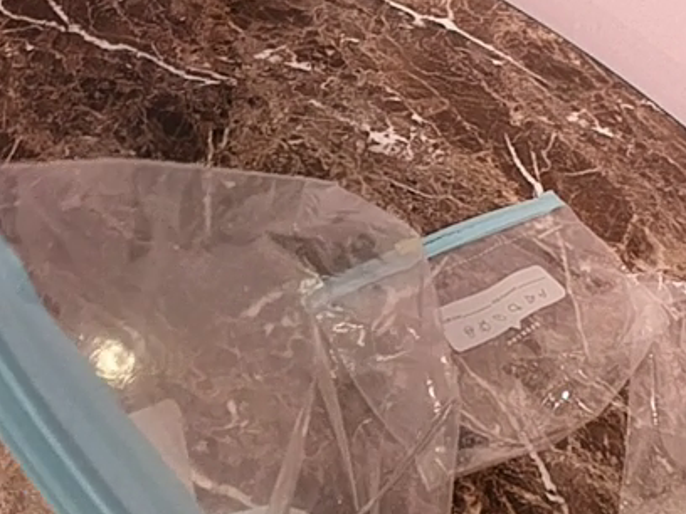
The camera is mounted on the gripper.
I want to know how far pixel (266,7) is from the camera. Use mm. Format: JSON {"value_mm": 450}
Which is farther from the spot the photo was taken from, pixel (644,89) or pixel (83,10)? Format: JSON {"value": "pixel (644,89)"}
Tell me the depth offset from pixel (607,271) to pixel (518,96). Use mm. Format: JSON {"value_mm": 90}
